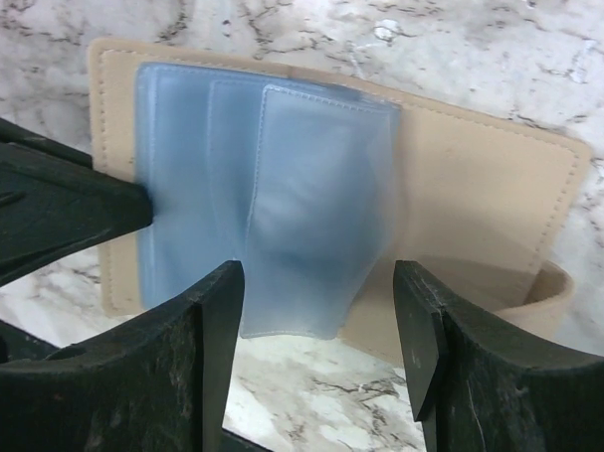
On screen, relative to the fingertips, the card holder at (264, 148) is higher.
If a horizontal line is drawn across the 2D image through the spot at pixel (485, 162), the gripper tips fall below it.
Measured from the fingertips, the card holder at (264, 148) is 1.8 inches away.
